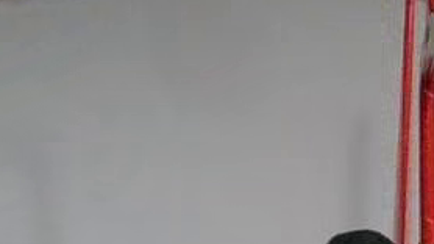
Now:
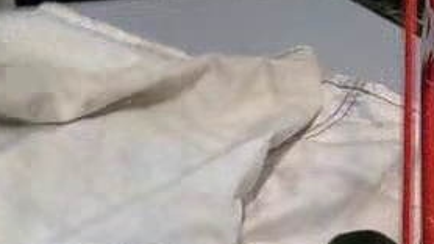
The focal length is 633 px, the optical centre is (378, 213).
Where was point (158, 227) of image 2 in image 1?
[253, 152]
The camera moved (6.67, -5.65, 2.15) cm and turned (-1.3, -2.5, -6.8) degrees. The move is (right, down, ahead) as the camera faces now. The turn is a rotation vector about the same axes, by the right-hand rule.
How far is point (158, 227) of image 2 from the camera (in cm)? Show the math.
In image 1: (253, 152)
Lens distortion: small
Corrected for the turn = (253, 152) rotated by (1.3, 2.5, 6.8) degrees = (290, 125)
Parallax in x = 290 - 158 = 132 px
Pixels from centre = 290 - 378 = -88 px
Depth = (focal length * move right - pixels from centre * move ahead) / parallax = (633 * 6.67 - (-88) * 2.15) / 132 = (4222.11 - (-189.2)) / 132 = 4411.31 / 132 = 33.4 cm
